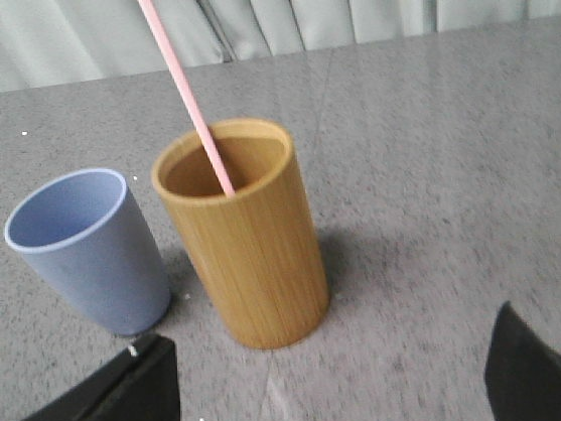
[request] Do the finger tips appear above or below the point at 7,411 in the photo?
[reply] above
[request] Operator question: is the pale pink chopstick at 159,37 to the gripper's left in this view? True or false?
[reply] true
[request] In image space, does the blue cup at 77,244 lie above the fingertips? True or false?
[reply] true
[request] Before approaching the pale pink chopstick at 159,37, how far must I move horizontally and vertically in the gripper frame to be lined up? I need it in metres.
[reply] left 0.094, then up 0.074
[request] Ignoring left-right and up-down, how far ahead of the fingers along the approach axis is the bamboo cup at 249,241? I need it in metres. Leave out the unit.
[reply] 0.154
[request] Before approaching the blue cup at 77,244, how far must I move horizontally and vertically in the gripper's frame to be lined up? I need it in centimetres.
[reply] left 14.7, then down 4.0
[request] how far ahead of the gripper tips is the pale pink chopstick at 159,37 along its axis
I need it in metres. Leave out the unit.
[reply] 0.203
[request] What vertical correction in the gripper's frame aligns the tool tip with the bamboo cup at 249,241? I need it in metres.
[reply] down 0.030
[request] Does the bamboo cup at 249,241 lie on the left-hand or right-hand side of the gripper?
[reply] left
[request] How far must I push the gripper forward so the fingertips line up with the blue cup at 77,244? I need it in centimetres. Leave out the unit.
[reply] 17.4
